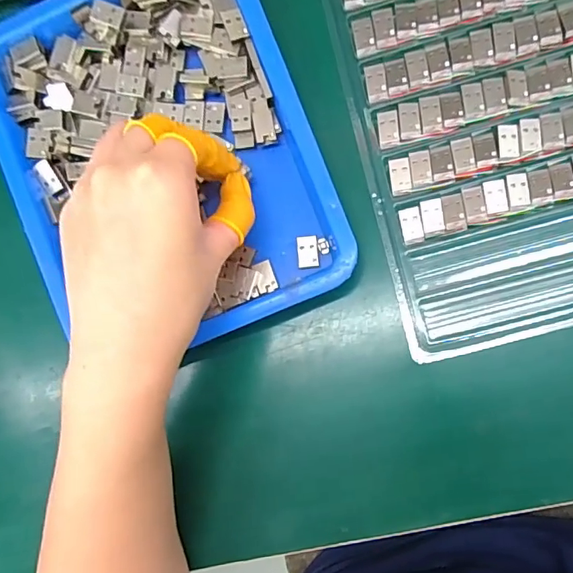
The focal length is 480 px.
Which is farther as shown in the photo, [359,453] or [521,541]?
[521,541]

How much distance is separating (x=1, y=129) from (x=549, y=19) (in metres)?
0.318

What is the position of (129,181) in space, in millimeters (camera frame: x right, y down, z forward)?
(-62, -40, 225)

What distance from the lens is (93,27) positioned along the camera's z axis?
32.8cm

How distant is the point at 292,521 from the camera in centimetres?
27.1

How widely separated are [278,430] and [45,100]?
0.788 feet

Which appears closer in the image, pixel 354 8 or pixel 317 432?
pixel 317 432

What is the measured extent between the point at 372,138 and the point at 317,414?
16.4 cm

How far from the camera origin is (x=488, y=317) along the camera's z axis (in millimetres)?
266

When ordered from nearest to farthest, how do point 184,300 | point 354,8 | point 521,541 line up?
point 184,300 < point 354,8 < point 521,541

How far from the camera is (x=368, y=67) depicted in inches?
11.80

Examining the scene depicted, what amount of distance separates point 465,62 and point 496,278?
12.2 cm

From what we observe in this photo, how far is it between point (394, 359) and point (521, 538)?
0.223 metres

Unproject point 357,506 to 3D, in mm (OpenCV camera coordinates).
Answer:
(43, 130, 263)

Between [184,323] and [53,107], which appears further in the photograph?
[53,107]

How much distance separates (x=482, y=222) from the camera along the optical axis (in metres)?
0.268

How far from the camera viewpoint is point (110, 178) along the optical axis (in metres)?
0.229

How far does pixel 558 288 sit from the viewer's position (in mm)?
258

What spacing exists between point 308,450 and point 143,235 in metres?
0.149

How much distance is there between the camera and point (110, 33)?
0.329 meters

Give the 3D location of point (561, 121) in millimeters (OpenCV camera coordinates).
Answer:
(155, -90, 266)

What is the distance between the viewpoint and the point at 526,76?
274 millimetres

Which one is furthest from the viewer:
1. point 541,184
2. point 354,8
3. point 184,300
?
point 354,8
